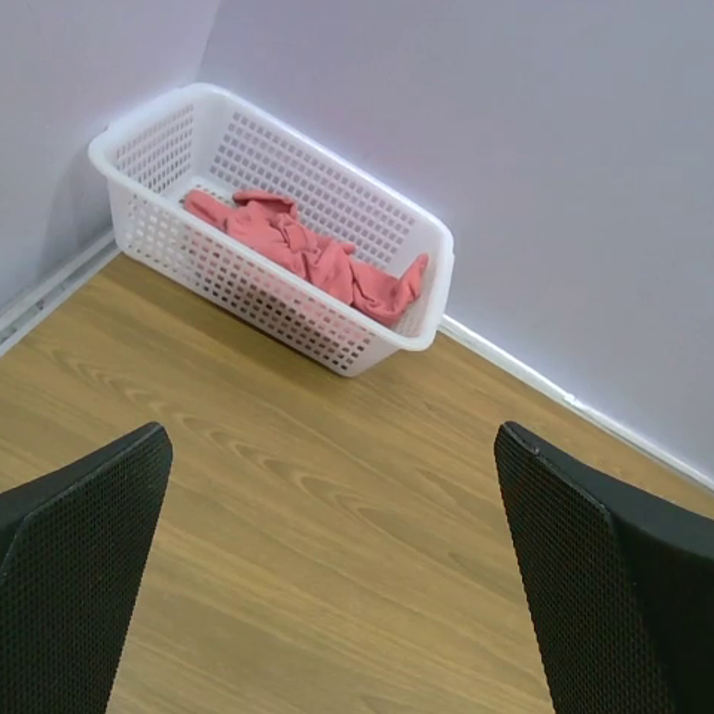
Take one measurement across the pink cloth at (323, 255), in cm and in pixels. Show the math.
Real size ≈ 27.6 cm
Opposite edges: (184, 198), (418, 295)
Size in the image = sqrt((418 - 184)^2 + (295 - 198)^2) = 253 px
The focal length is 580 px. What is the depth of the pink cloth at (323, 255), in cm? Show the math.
Depth = focal length * real size / size in the image = 580 * 27.6 / 253 = 63.3 cm
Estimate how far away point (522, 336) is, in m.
0.777
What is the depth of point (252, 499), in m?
0.468
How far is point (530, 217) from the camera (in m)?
0.680
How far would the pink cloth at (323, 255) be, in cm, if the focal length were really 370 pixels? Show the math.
Depth = focal length * real size / size in the image = 370 * 27.6 / 253 = 40.4 cm
